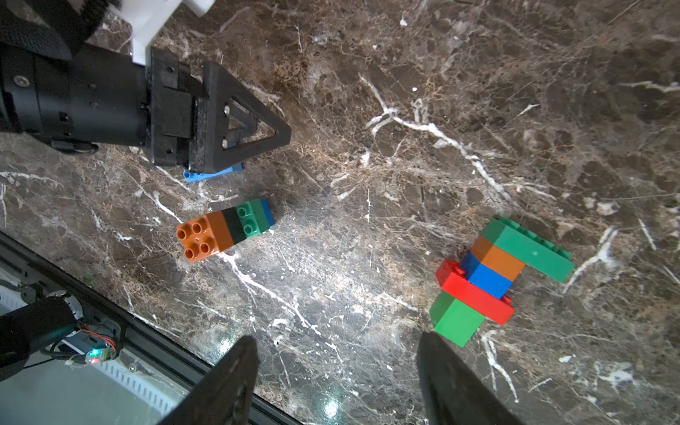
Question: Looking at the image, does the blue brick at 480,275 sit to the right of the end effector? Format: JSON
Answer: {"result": true}

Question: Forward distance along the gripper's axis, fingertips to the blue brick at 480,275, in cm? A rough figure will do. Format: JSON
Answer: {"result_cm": 11}

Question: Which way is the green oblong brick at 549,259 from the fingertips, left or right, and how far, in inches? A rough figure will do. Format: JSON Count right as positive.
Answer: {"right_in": 7}

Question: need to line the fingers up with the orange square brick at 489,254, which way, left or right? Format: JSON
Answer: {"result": "right"}

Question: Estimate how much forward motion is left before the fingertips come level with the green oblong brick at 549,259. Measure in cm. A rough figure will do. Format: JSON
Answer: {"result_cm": 10}

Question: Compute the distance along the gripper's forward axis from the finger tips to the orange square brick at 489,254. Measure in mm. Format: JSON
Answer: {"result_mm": 114}

